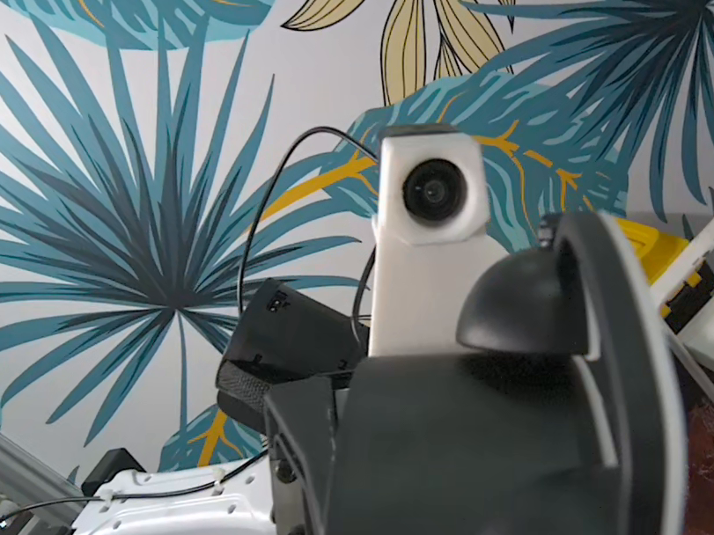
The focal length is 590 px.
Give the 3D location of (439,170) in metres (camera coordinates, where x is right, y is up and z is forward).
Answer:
(0.028, 0.029, 0.191)

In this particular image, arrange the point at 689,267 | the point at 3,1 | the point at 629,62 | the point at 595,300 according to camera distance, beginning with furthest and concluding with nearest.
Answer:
the point at 629,62 → the point at 3,1 → the point at 689,267 → the point at 595,300

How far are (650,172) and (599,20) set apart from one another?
0.186 m

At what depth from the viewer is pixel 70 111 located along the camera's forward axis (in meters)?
0.666

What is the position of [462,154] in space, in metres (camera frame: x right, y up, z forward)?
(0.035, 0.034, 0.190)

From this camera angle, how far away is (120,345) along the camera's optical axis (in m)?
0.724

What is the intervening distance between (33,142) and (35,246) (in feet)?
0.326

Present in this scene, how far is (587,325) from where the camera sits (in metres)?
0.085

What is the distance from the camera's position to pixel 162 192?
0.688 m

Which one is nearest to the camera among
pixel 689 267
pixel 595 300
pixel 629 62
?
pixel 595 300

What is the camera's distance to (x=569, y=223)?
0.268 feet

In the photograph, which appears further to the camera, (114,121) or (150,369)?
(150,369)

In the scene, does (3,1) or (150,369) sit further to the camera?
(150,369)

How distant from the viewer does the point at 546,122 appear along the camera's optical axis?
2.278 ft

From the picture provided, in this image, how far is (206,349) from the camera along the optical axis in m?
0.731

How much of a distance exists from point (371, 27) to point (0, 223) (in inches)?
16.68

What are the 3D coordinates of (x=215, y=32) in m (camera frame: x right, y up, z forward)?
(-0.133, 0.220, 0.654)

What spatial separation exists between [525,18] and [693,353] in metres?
0.549

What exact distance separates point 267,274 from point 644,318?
26.02 inches

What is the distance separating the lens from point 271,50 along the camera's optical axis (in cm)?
66.0

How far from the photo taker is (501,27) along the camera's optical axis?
0.669 metres

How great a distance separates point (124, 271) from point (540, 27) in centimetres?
52.8
